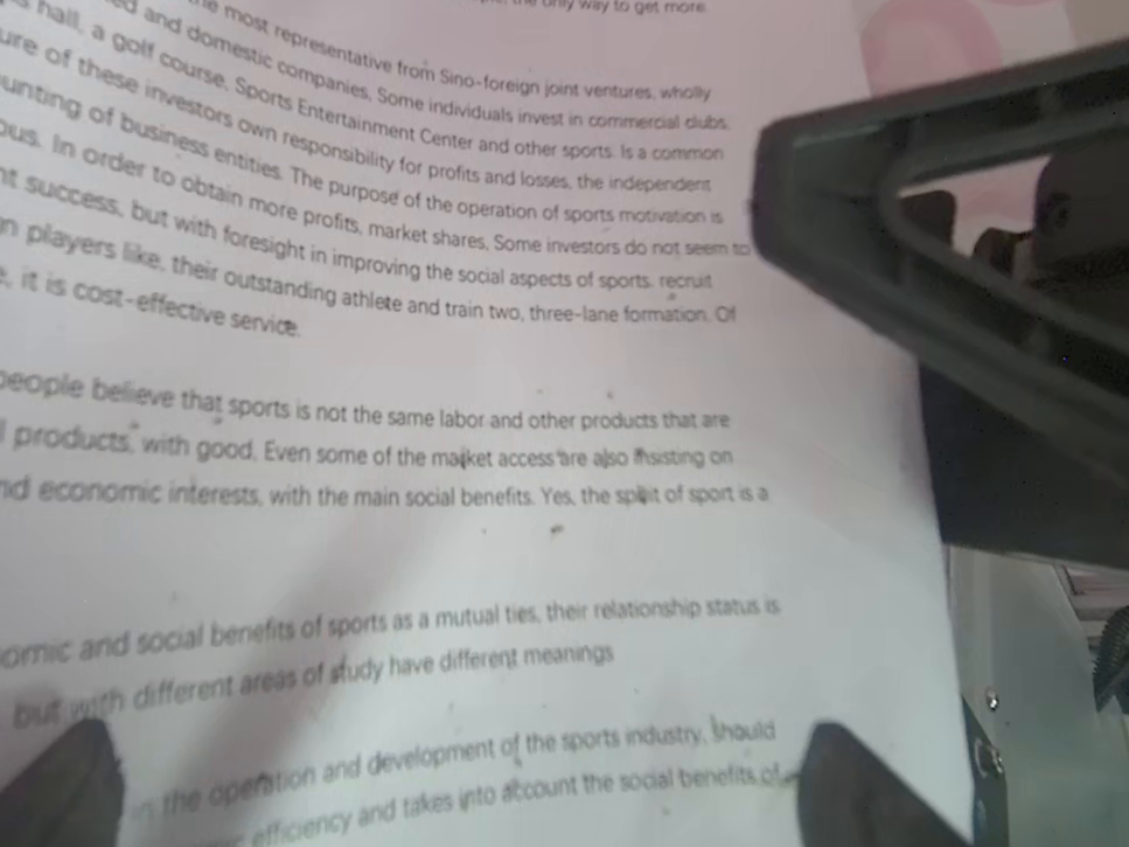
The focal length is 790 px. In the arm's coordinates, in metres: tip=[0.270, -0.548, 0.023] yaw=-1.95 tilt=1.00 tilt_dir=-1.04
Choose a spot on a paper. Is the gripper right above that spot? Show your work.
Paper: pixel (115, 303)
Where the gripper would land: (324, 740)
Gap right in the picture ≈ -0.032 m
Gap up in the picture ≈ 0.055 m
Picture right, in the arm's axes = (cos(yaw), sin(yaw)) = (cos(-1.95), sin(-1.95)) = (-0.370, -0.929)
Picture up, in the arm's axes = (-sin(yaw), cos(yaw)) = (0.929, -0.370)
Move = gap right × picture right + gap up × picture up = -0.032 × (-0.370, -0.929) + 0.055 × (0.929, -0.370) = (0.063, 0.009) m
Target = tip + move = (0.270, -0.548) + (0.063, 0.009) = (0.333, -0.539) m
Distance to move = √(0.063² + 0.009²) = 0.064 m
Lined up (within 0.02 m)? 0.064 ≥ 0.02, so no
